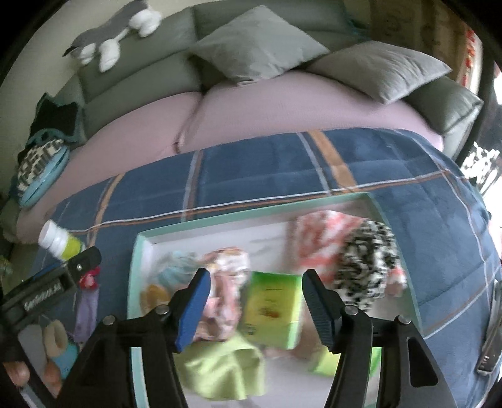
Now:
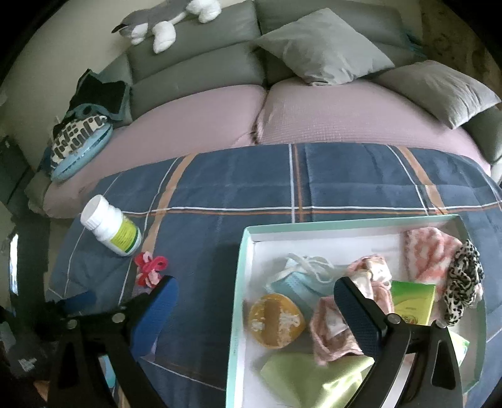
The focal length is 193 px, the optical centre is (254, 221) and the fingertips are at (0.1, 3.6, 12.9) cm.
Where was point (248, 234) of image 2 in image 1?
[143, 239]
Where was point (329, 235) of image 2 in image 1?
[209, 231]
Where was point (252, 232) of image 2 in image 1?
[146, 236]
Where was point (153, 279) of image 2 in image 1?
[89, 281]
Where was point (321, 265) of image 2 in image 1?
[188, 259]
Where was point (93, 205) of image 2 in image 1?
[45, 228]
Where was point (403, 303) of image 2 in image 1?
[261, 294]
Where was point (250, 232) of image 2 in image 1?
[144, 237]
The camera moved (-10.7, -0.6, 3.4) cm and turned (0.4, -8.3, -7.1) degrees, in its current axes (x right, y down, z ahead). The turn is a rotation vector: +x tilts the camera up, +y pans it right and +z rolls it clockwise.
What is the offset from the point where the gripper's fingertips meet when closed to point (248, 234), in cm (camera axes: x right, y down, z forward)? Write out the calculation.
Same point in image 1: (143, 239)
Lens distortion: too large to triangulate
Depth by eye: about 20.5 cm
Right of the camera = (x - centre x) * depth / focal length = (248 - 254) * 20.5 / 193 = -0.6 cm
Down from the camera = (y - centre y) * depth / focal length = (234 - 221) * 20.5 / 193 = 1.4 cm
From the fingertips = (right, down, depth) - fingertips = (-0.6, 1.4, 20.5) - (0.1, 3.6, 12.9) = (-0.7, -2.2, 7.6) cm
Between the fingers? no
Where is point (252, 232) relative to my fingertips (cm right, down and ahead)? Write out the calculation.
Same point in image 1: (146, 236)
Lens distortion: too large to triangulate
Depth by eye: about 20.4 cm
Right of the camera = (x - centre x) * depth / focal length = (252 - 254) * 20.4 / 193 = -0.2 cm
Down from the camera = (y - centre y) * depth / focal length = (232 - 221) * 20.4 / 193 = 1.2 cm
From the fingertips = (right, down, depth) - fingertips = (-0.2, 1.2, 20.4) - (0.1, 3.6, 12.9) = (-0.3, -2.4, 7.5) cm
Between the fingers? no
